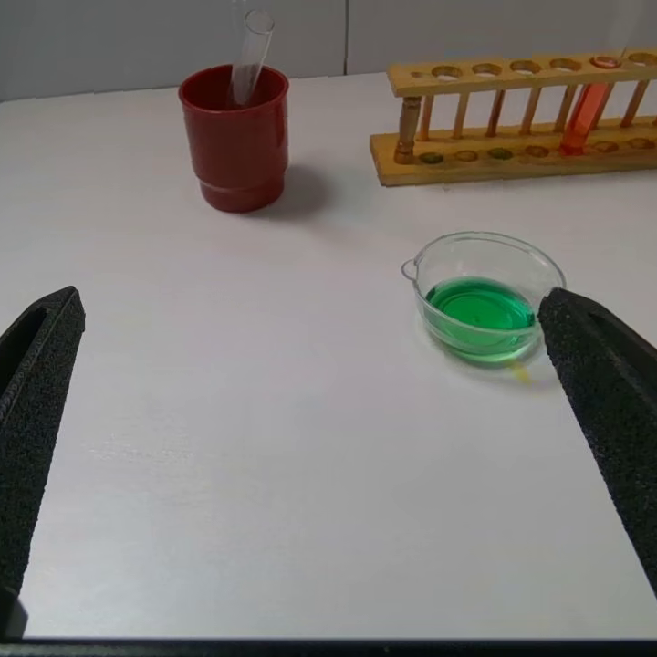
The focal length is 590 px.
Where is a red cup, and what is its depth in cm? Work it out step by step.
Position in the image: (238, 142)
Edge pixels: (188, 138), (286, 138)
Apparent span = 286 − 188 = 98 px
Real span ≈ 7.4 cm
Depth = focal length × real span / apparent span = 590 × 7.4 / 98 = 44.6 cm
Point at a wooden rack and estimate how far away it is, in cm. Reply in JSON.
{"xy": [425, 156], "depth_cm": 50.0}
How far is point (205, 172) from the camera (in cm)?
45.6
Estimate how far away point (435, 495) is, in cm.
30.0
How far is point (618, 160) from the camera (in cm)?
48.1
